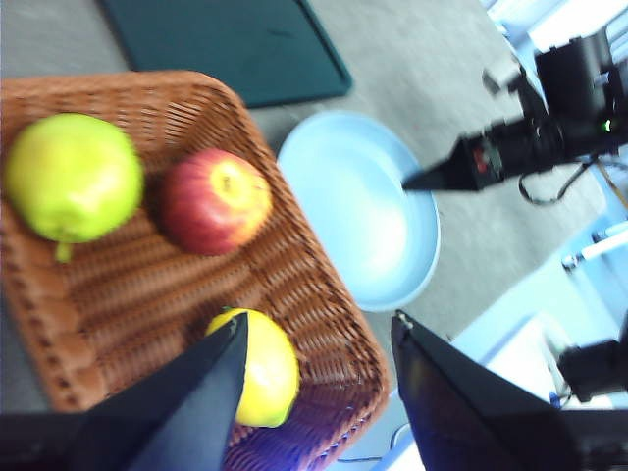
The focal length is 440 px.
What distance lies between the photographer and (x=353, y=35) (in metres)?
0.620

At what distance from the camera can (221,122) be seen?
0.364 metres

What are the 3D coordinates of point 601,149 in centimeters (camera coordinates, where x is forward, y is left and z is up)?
(38.7, -24.1, 7.5)

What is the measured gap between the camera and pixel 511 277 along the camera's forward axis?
58.7 cm

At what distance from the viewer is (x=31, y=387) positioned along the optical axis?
26.3 centimetres

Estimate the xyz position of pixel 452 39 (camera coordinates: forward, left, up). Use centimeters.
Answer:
(79.2, -23.2, 34.7)

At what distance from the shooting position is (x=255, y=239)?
35.8cm

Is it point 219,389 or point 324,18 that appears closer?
point 219,389

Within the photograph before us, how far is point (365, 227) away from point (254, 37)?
0.245m

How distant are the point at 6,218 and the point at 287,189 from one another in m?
0.183

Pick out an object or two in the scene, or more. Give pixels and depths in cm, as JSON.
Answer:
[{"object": "lemon", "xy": [267, 368], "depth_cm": 28.0}, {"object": "black tray", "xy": [227, 50], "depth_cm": 46.5}]

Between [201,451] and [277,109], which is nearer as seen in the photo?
[201,451]

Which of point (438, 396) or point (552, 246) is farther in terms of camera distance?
point (552, 246)

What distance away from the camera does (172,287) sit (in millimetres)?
321

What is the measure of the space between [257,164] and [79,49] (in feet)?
0.600

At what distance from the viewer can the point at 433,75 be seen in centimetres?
69.8

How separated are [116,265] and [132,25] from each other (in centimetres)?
24.0

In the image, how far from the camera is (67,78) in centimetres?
28.8
